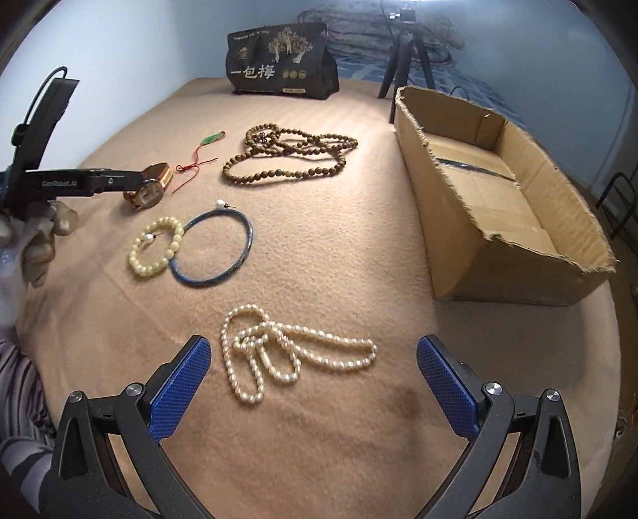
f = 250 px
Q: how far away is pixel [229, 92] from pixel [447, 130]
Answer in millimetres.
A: About 457 millimetres.
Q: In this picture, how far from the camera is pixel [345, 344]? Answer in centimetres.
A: About 13.0 centimetres.
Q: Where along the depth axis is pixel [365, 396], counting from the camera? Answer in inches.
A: About 4.5 inches.
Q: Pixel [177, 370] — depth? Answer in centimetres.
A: About 7.7 centimetres.
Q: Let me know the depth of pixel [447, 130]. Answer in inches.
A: About 10.1 inches.
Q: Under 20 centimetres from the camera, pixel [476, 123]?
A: No.
